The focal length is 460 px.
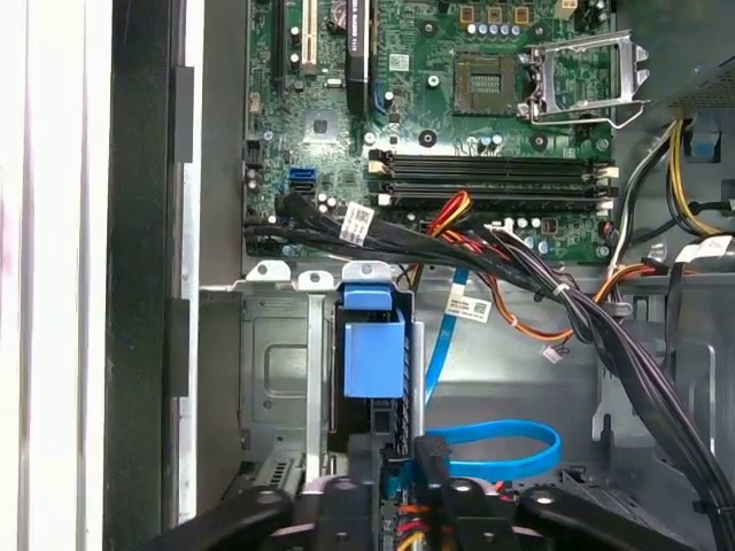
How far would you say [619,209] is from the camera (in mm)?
308

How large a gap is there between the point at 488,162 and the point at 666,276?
0.402ft

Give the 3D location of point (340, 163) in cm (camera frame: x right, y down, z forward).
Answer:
(-1.6, -7.7, 29.9)

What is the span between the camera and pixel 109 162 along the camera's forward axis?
0.141 metres

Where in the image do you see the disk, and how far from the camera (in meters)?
[373, 350], 0.159 meters

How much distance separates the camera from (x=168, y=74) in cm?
14.3

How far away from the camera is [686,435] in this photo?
19.3cm

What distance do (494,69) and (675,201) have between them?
0.468ft

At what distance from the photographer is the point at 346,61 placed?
0.235 meters

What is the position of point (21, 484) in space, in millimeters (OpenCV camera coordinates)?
(-105, 63, 138)

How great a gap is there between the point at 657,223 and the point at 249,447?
31.8 cm

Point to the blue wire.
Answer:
[512, 468]

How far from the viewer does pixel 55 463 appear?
0.462 feet

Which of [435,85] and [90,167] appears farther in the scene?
[435,85]

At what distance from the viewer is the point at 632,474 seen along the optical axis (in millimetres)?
282

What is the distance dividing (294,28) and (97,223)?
0.210 metres

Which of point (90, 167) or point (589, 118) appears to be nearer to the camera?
point (90, 167)

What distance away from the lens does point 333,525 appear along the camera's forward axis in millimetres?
95

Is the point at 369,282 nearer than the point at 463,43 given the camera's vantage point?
Yes
